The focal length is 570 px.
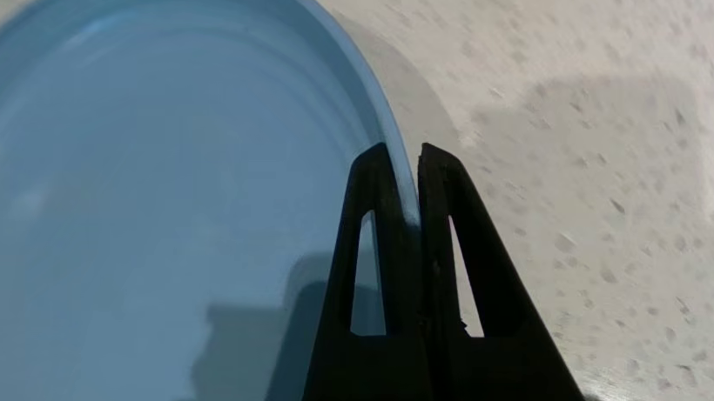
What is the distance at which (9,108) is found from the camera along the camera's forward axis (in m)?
0.211

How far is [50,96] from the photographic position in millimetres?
209

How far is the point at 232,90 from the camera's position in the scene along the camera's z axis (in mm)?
185

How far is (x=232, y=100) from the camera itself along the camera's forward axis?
7.27 inches

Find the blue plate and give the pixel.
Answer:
(89,213)
